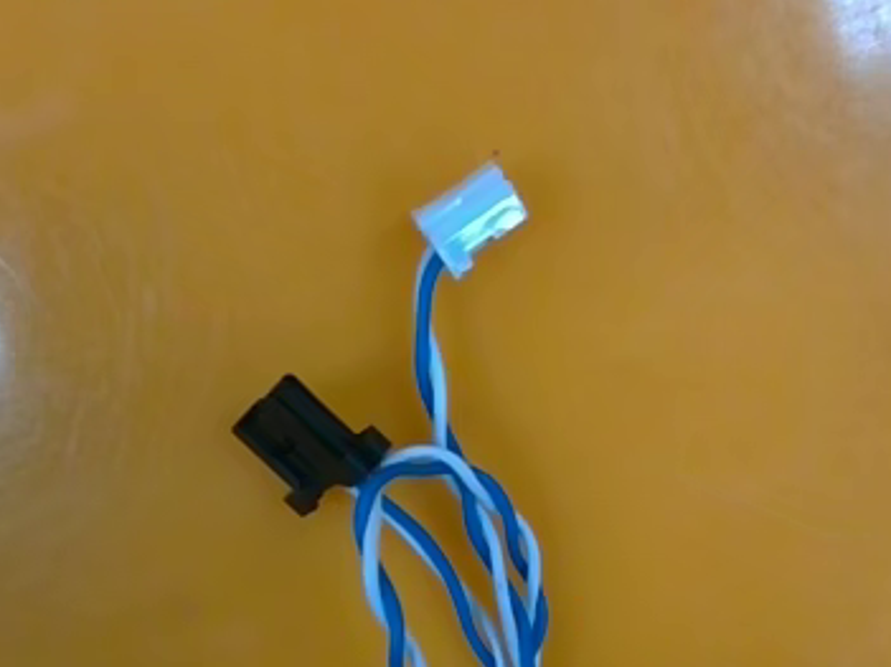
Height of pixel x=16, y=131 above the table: 0.000 m
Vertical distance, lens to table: 0.090 m
